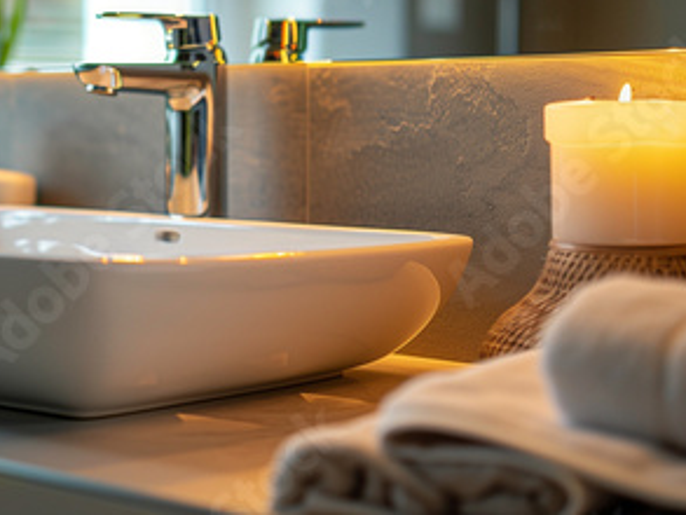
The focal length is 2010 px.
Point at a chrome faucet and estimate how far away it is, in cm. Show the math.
Pixel: (179, 101)
Opposite edges: (155, 15), (204, 216)
Apparent size = sqrt((204 - 155)^2 + (216 - 15)^2) = 207 px
True size: about 14.5 cm
Distance = focal length * true size / apparent size = 2010 * 14.5 / 207 = 140.8 cm
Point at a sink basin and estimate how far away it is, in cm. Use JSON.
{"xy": [76, 298], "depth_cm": 108.8}
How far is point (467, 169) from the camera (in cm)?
132.5
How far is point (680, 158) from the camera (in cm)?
117.8
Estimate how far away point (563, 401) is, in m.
0.94
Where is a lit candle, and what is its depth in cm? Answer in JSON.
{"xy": [628, 172], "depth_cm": 117.1}
